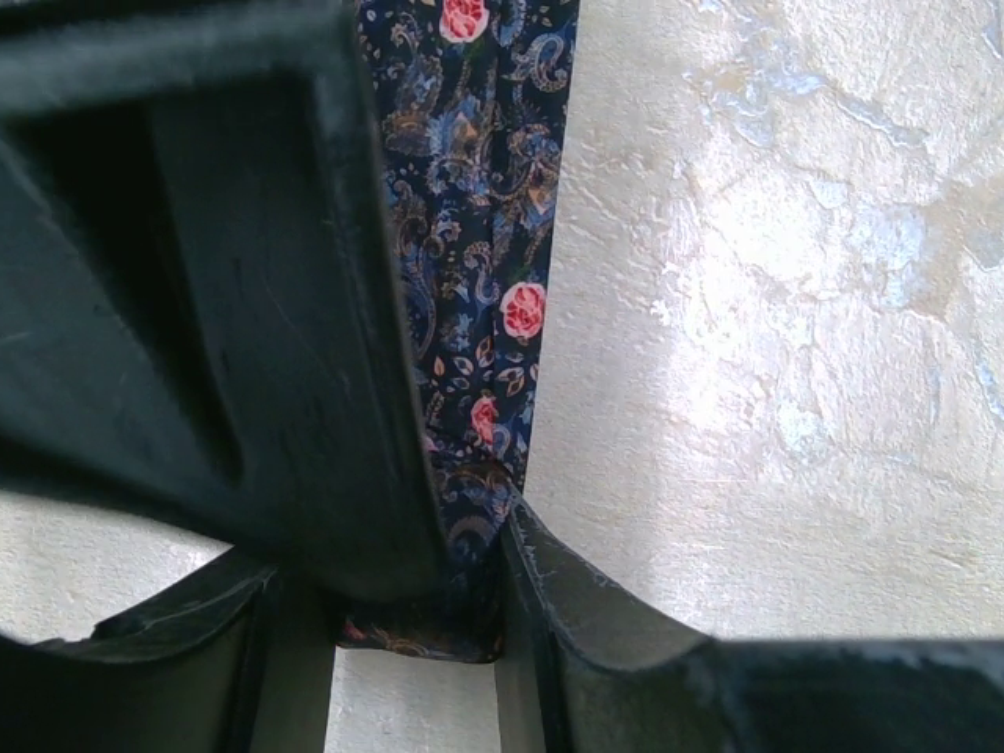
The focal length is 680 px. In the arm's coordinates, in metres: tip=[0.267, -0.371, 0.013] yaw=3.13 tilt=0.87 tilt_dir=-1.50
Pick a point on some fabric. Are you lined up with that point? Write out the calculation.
Fabric: at (468, 58)
Where the gripper would land if lowered straight down: (422, 485)
Offset right in the picture ≈ 0.011 m
Offset up in the picture ≈ 0.093 m
Picture right, in the arm's axes = (cos(yaw), sin(yaw)) = (cos(3.13), sin(3.13)) = (-1.000, 0.012)
Picture up, in the arm's axes = (-sin(yaw), cos(yaw)) = (-0.012, -1.000)
Move = offset right × picture right + offset up × picture up = 0.011 × (-1.000, 0.012) + 0.093 × (-0.012, -1.000) = (-0.012, -0.093) m
Goal = tip + move = (0.267, -0.371) + (-0.012, -0.093) = (0.255, -0.464) m
Length of the move = √((-0.012)² + (-0.093)²) = 0.094 m
Lined up (within 0.02 m)? 0.094 ≥ 0.02, so no
